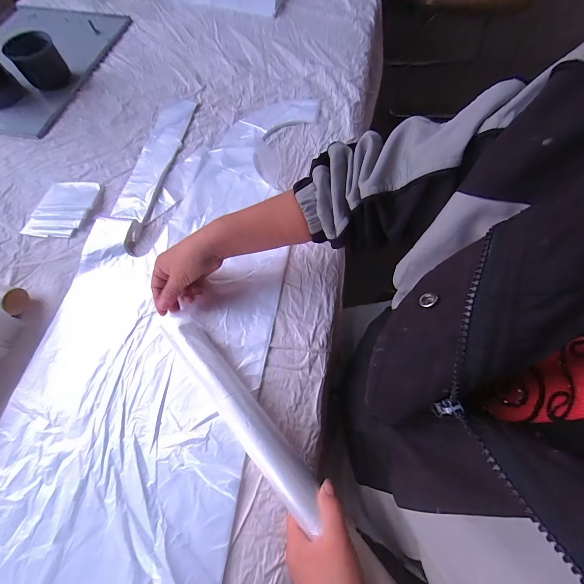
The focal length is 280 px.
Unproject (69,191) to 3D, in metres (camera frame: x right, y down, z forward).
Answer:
(-0.377, -0.170, 0.479)

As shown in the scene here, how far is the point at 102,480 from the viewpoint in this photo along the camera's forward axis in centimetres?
32.1

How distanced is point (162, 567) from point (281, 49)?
907 millimetres

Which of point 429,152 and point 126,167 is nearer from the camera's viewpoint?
point 429,152

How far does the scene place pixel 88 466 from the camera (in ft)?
1.072

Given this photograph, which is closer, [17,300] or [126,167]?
[17,300]

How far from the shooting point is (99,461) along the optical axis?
328mm

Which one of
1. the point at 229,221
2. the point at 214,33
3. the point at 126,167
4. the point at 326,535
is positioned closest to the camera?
the point at 326,535

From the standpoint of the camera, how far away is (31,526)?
0.995 feet

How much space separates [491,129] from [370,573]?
39.1cm

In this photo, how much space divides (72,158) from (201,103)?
26.8 centimetres

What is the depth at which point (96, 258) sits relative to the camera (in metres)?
0.433

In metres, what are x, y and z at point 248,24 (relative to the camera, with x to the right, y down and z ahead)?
(-0.105, -0.639, 0.675)

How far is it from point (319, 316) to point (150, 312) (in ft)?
0.788

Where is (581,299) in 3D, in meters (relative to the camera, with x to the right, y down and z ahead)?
(0.124, 0.003, 0.121)

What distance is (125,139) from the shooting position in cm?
54.9

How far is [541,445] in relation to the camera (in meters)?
0.132

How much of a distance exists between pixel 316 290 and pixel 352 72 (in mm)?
519

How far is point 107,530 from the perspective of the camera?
0.300 m

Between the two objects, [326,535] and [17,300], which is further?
[17,300]

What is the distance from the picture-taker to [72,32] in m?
0.708

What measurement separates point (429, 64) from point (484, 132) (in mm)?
1992

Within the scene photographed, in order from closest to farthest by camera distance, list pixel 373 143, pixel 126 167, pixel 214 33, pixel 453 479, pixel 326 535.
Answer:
1. pixel 453 479
2. pixel 326 535
3. pixel 373 143
4. pixel 126 167
5. pixel 214 33
